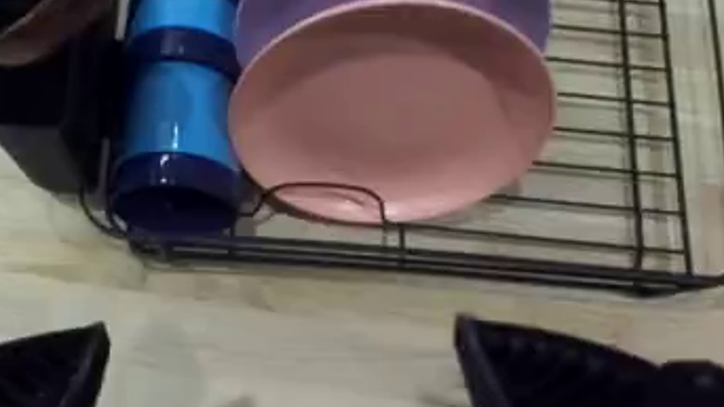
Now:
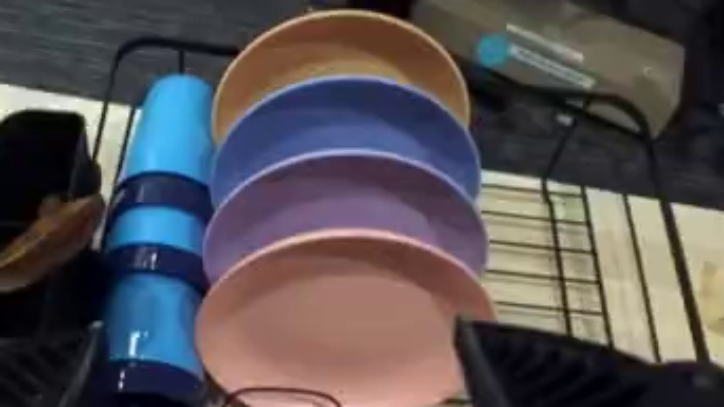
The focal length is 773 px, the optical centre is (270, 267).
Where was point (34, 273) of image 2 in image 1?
[50, 39]
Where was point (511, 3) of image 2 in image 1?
out of view
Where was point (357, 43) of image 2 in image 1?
out of view
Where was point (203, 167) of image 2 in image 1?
out of view
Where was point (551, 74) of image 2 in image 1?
out of view
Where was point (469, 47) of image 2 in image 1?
out of view
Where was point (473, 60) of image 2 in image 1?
out of view
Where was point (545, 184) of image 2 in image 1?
out of view
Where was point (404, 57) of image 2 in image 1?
out of view
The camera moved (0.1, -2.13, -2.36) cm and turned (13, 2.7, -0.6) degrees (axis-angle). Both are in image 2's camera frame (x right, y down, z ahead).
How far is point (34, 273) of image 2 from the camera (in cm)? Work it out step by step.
Same point in image 1: (50, 39)
Lens distortion: small
Without the rotation = (50, 39) rotated by (-13, -2.7, 0.6) degrees = (21, 216)
Disparity in y = 216 − 273 = -57 px
Pixels from centre = 216 − 267 = -51 px
Depth = (focal length × move down − pixels from centre × move ahead) / disparity = (773 × (-2.13) − (-51) × (-2.36)) / (-57) = (-1646.49 − 120.36) / (-57) = -1766.85 / (-57) = 31.0 cm
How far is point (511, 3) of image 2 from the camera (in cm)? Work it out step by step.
Same point in image 1: out of view, so can't triangulate
Depth ≈ 197.2 cm
